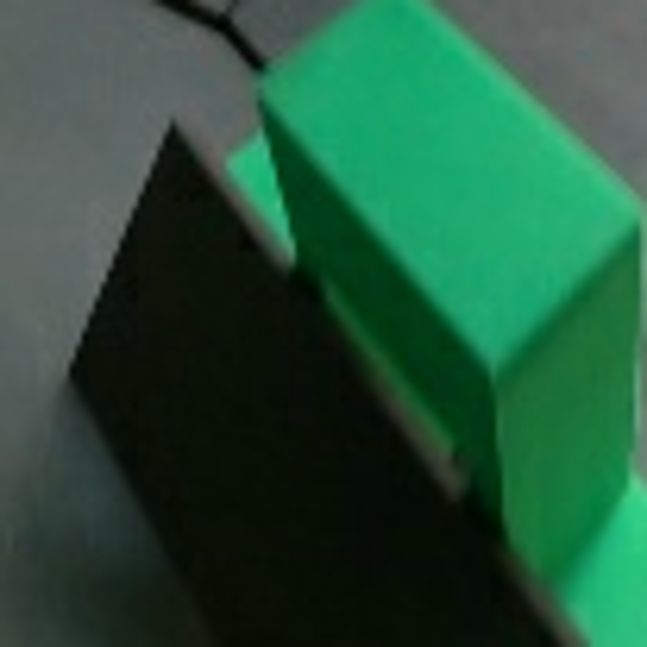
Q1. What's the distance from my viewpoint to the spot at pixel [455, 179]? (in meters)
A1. 0.146 metres

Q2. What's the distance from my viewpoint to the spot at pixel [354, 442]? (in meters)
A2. 0.170 metres

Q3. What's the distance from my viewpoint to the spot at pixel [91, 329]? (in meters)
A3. 0.221 metres

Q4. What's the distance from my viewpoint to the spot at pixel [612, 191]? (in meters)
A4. 0.138 metres

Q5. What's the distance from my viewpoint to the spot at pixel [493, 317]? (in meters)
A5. 0.133 metres

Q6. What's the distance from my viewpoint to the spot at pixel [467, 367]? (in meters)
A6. 0.136 metres

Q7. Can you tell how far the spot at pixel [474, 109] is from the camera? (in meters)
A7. 0.152 metres

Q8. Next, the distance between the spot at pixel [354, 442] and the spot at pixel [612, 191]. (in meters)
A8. 0.056 metres

